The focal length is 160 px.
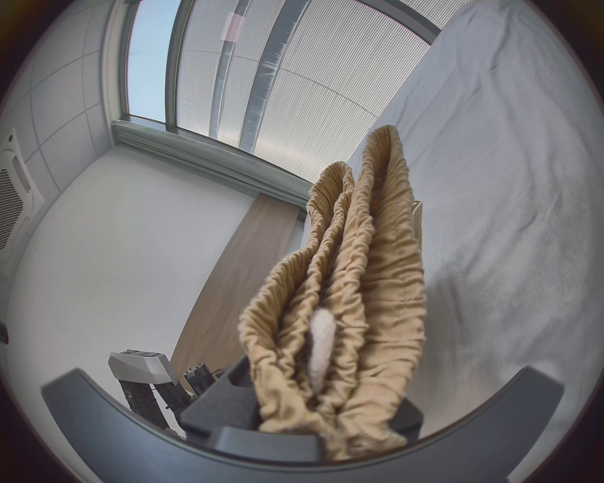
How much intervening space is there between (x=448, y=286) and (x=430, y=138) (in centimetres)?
36.3

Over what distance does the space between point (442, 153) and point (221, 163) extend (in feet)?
4.665

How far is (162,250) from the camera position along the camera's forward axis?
91.1 centimetres

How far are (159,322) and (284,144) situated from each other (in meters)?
1.481

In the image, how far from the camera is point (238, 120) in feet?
3.515

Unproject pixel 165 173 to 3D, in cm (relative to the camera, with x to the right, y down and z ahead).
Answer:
(-130.2, -65.5, 121.6)

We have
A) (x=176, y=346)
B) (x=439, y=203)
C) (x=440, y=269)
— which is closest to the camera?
(x=440, y=269)

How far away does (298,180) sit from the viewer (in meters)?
1.282

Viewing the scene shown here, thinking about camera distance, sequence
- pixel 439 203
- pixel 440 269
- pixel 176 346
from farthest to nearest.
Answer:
pixel 176 346, pixel 439 203, pixel 440 269

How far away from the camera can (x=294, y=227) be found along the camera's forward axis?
4.549 ft

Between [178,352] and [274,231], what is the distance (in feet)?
3.353

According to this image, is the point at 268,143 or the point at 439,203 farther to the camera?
the point at 268,143

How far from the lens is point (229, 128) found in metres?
1.137

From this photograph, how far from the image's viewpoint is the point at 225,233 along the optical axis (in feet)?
3.880

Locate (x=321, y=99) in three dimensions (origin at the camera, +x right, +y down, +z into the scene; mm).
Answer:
(135, -931, 855)

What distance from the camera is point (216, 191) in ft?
4.425

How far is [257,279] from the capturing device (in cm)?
101.4

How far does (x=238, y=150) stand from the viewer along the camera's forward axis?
4.174 feet

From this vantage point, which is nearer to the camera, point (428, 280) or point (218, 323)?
point (428, 280)

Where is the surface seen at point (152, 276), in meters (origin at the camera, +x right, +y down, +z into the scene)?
(-0.955, 0.223, 0.804)

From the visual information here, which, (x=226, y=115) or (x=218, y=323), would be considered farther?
(x=226, y=115)

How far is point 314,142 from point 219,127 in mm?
842

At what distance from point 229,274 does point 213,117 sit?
129.0cm
